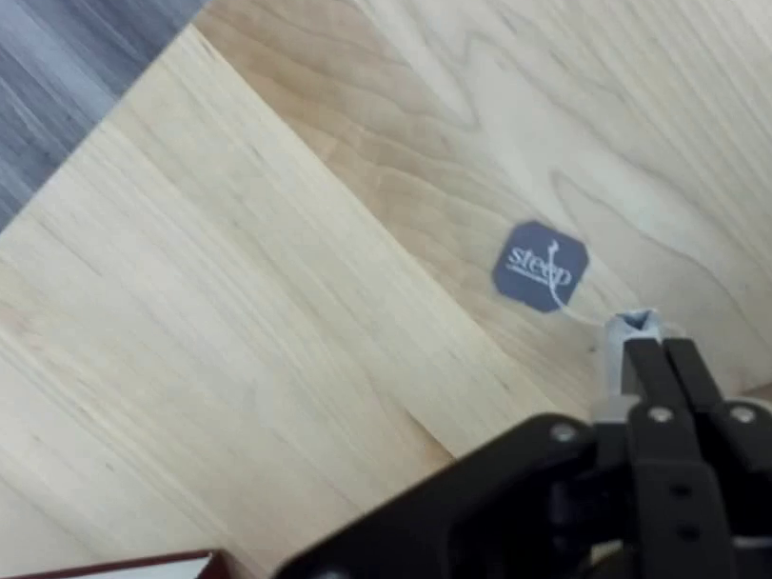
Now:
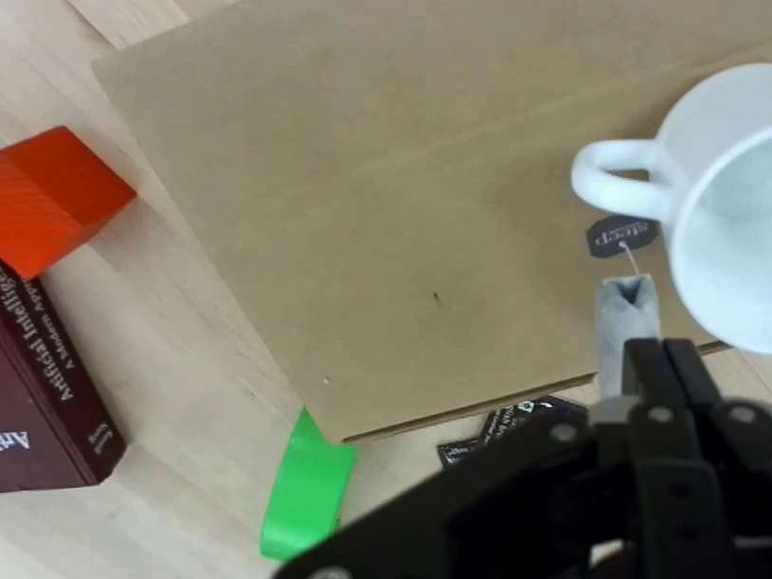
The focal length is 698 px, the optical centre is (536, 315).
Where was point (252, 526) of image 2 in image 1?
out of view
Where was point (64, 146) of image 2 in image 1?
out of view
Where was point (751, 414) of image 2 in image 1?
on the gripper
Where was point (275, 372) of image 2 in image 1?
out of view
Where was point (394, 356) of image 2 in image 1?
out of view
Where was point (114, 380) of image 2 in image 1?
out of view
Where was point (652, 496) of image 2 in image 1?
on the gripper
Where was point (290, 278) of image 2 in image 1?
out of view
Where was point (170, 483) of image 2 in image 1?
out of view
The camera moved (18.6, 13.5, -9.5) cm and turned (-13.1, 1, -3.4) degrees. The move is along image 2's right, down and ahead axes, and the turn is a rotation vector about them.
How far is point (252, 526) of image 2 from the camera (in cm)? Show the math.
Match in image 1: out of view, so can't triangulate
Estimated depth ~ 51.9 cm
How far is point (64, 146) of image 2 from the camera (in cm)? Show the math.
Match in image 1: out of view, so can't triangulate
Estimated depth ~ 37.1 cm
